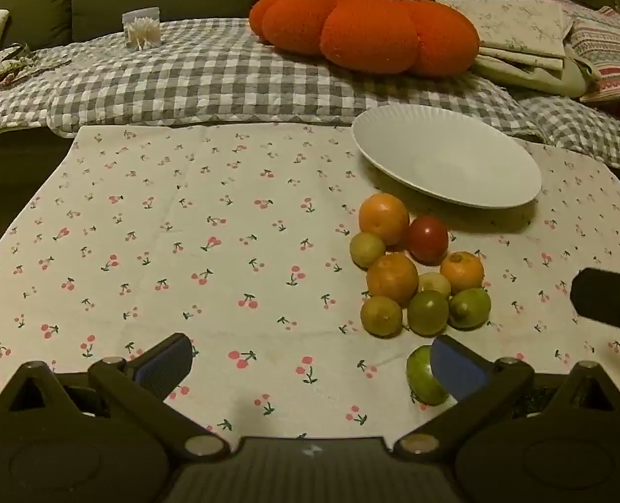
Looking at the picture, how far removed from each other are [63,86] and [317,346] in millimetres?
529

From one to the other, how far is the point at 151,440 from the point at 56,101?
1.832 ft

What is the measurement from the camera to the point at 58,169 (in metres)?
0.368

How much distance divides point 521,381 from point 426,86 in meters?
0.487

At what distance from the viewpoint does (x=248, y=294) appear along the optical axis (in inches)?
10.15

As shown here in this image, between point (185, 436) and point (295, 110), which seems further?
point (295, 110)

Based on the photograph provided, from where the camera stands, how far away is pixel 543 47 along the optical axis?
505mm

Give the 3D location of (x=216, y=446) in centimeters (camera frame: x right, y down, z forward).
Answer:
(-1.8, 3.7, 6.0)

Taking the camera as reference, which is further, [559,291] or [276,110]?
[276,110]

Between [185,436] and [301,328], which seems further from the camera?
[301,328]

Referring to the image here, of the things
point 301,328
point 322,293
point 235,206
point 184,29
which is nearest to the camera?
point 301,328

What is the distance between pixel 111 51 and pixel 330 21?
0.509 metres

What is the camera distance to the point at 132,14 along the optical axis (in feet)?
1.611

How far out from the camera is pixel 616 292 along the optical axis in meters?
0.099

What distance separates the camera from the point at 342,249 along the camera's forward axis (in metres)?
0.290

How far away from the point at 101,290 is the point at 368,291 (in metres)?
0.204

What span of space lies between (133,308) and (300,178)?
7.83 inches

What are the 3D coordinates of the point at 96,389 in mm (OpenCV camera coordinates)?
(-56, 36, 79)

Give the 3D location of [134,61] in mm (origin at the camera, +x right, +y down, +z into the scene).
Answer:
(-264, -285, 451)

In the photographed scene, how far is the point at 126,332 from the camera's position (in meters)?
0.227

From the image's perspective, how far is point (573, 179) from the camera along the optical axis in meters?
0.408

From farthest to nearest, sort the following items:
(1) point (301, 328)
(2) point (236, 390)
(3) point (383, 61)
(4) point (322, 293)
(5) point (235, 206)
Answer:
1. (3) point (383, 61)
2. (5) point (235, 206)
3. (4) point (322, 293)
4. (1) point (301, 328)
5. (2) point (236, 390)

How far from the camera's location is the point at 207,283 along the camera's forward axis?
0.263 metres
